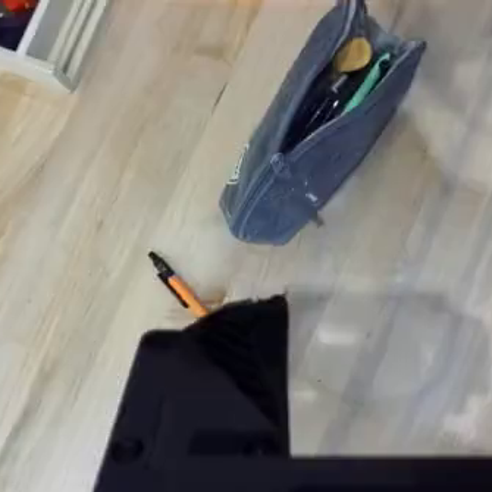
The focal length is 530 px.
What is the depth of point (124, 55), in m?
0.551
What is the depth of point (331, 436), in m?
0.487
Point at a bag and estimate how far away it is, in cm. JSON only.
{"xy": [291, 169], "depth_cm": 43.5}
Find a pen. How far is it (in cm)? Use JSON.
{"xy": [168, 276], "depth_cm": 50.8}
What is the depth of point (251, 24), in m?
0.544
